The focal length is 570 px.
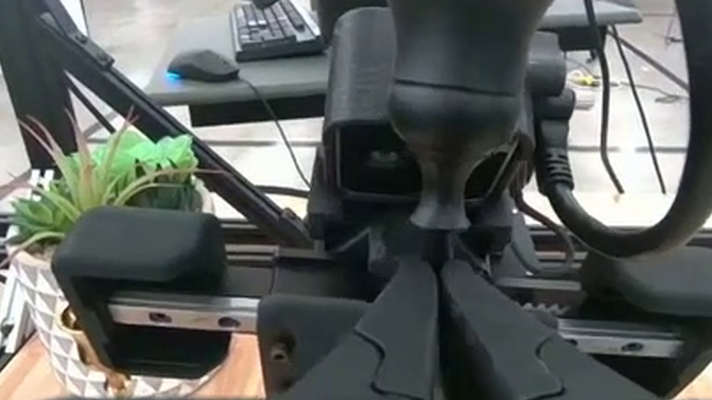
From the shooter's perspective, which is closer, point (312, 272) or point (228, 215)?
point (312, 272)

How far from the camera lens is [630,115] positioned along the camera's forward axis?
10.218 feet

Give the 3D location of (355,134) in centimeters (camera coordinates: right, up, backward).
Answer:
(0.0, 1.6, -14.3)

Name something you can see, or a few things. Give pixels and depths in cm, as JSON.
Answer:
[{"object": "cup", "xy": [432, 219], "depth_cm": 11.3}, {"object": "black candle stick holder", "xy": [459, 25], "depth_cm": 10.0}]

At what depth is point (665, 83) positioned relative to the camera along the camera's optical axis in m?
3.524

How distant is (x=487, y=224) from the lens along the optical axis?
15.8cm

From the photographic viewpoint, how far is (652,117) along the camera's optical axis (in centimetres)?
308.3

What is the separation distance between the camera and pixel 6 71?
1.509 ft

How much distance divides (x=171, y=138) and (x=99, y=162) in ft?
0.303

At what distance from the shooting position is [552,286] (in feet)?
0.539

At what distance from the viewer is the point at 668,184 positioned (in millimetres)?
2412

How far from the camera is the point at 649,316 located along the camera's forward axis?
0.159 metres

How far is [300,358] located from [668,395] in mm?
114

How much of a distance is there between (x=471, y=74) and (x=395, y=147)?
0.046 m

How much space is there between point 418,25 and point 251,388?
0.369 metres

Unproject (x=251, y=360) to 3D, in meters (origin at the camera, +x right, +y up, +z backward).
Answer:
(-0.080, -0.123, -0.446)

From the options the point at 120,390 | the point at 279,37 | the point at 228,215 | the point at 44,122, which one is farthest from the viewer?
the point at 279,37

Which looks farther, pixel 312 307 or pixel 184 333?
pixel 184 333
